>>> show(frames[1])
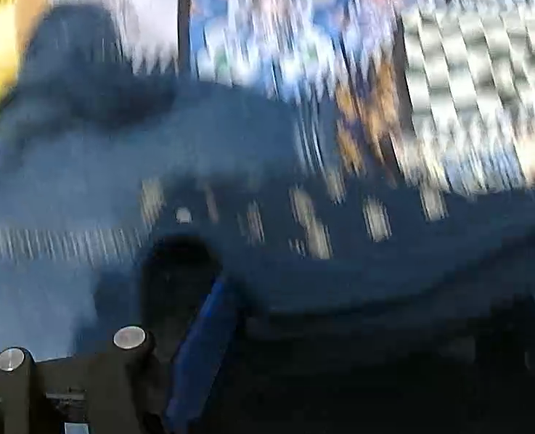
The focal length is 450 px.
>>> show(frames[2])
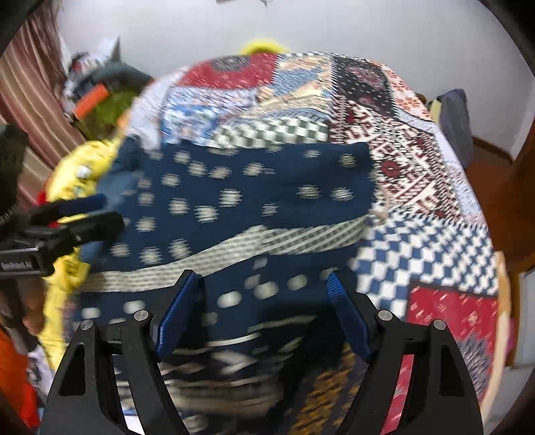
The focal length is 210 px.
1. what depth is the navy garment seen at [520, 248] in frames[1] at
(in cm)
Depth: 10.1 cm.
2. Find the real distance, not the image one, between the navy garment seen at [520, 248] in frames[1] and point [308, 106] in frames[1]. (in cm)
Close to 19.8 cm.
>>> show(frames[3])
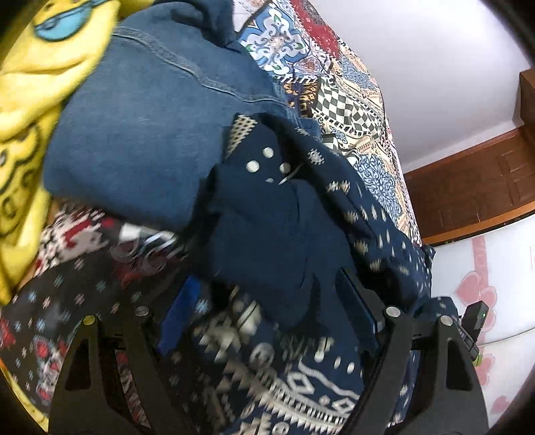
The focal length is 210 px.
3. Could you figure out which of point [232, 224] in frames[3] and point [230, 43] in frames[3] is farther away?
I think point [230, 43] in frames[3].
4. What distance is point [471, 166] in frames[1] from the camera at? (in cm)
Roughly 21.2 cm from the viewpoint.
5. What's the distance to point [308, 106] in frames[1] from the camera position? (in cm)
Close to 27.8 cm.
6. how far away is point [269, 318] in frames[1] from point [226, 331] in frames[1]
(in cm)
I'd say 1.5 cm.
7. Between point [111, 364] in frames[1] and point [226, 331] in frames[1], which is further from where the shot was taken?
Point [226, 331] in frames[1] is further.
